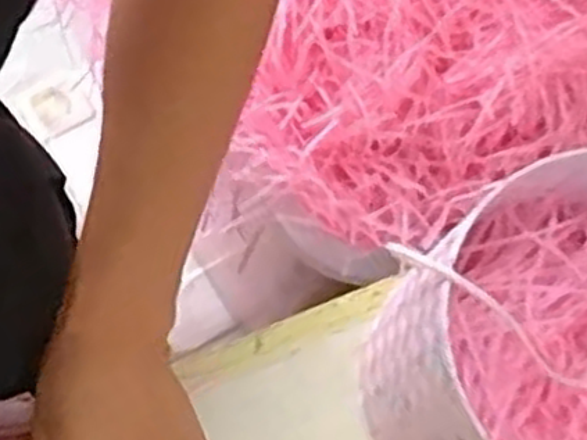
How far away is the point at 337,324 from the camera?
678 millimetres

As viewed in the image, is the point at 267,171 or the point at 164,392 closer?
the point at 164,392

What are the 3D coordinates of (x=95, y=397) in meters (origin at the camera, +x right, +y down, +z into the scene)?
(-0.090, 0.081, 0.409)

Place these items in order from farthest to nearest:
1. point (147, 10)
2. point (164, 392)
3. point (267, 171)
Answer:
1. point (267, 171)
2. point (164, 392)
3. point (147, 10)

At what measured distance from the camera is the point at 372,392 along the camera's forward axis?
2.092ft

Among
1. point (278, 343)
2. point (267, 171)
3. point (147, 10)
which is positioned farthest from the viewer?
point (267, 171)

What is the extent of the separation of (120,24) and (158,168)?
0.064m

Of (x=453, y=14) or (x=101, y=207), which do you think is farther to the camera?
(x=453, y=14)

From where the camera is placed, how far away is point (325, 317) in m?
0.679

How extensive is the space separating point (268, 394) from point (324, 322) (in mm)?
72

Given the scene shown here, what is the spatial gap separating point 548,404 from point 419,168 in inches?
10.13

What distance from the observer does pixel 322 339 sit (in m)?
0.668

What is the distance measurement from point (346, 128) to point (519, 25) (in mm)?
146

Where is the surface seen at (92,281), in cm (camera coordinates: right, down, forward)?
(-9.1, 2.8, 41.1)

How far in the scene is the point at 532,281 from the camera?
0.606 meters

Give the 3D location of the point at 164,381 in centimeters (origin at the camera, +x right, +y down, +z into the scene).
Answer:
(-6.2, 7.7, 43.5)

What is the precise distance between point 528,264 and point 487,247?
0.024m

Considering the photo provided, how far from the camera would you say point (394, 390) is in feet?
1.947

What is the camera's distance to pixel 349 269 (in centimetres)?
74.4

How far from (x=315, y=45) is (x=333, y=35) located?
1.5cm

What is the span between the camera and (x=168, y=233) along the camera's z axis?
1.348 feet

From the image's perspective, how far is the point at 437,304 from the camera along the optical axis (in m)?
0.543
